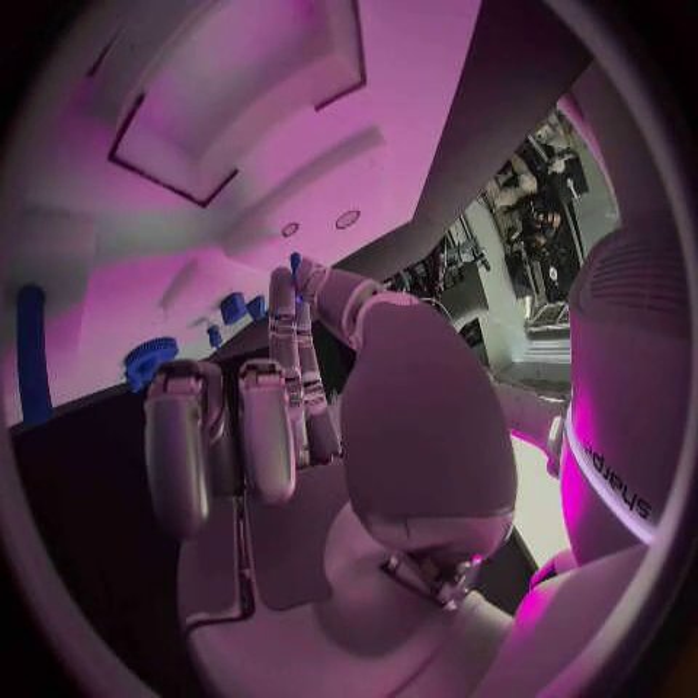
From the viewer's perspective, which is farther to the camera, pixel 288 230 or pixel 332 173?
pixel 288 230

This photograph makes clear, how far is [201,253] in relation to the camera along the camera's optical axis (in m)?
0.10

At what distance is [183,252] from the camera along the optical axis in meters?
0.09

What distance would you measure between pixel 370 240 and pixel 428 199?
0.08 metres

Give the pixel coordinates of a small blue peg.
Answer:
[297, 265]

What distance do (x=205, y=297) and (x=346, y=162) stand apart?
138mm

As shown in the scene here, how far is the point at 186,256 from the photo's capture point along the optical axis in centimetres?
9.0

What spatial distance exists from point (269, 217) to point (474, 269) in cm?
160.2

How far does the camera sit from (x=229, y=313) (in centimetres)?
15.5

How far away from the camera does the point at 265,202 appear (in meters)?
0.09

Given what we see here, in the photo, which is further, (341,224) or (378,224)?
(378,224)

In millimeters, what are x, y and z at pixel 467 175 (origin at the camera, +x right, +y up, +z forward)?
(144, 162, 169)

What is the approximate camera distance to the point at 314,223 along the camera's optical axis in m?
0.13

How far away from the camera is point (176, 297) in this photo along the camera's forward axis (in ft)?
0.38

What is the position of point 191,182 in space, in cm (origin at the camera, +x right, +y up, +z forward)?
(-5.0, 4.3, 4.3)

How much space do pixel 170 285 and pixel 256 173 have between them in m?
0.09

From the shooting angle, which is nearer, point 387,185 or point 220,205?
point 220,205

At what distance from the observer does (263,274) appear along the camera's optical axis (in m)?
0.16
